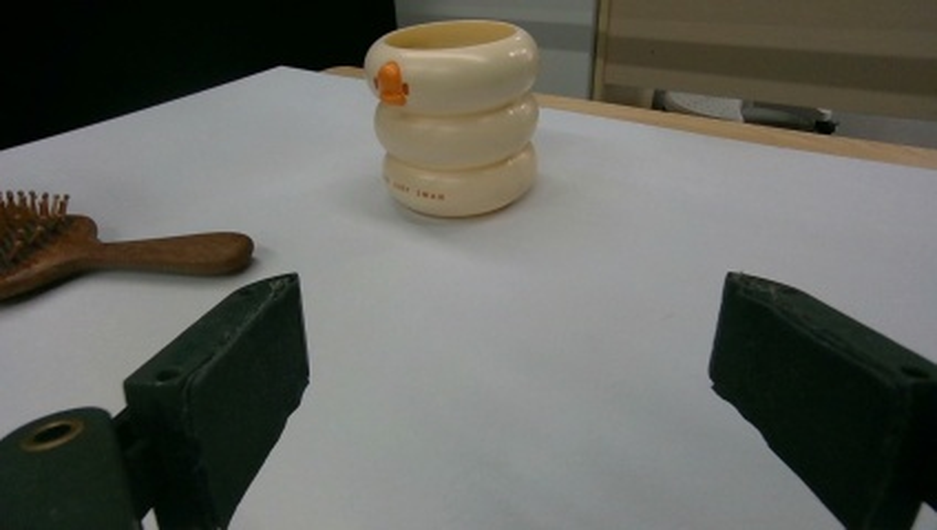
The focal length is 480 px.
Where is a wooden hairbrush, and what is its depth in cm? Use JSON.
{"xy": [54, 248], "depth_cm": 26.8}
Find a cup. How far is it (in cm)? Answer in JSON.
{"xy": [449, 71], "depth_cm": 24.6}
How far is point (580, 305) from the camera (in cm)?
23.0
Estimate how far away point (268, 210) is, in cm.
32.6
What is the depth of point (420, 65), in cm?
24.6
